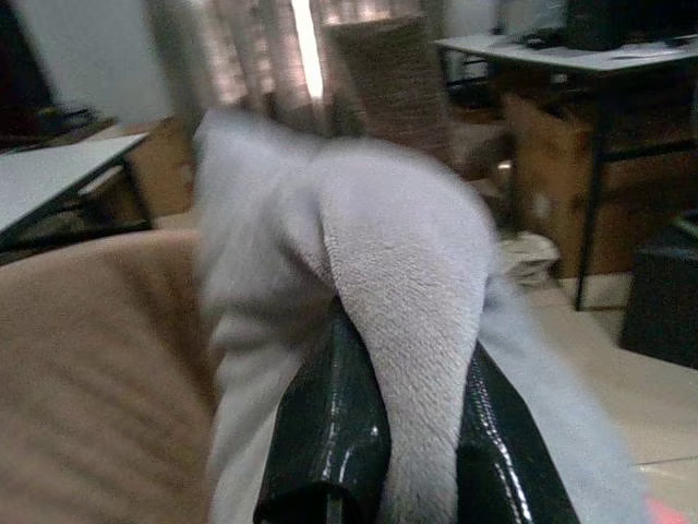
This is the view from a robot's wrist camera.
(1) What's the depth to point [115, 161] in millimetres?
Solution: roughly 911 millimeters
(2) What's the depth to point [449, 383] in millimetres?
Solution: roughly 62 millimeters
(3) What's the depth to point [243, 310] in millimetres?
Solution: roughly 137 millimeters
(4) What's the depth to point [121, 362] in millimetres?
Solution: roughly 469 millimeters
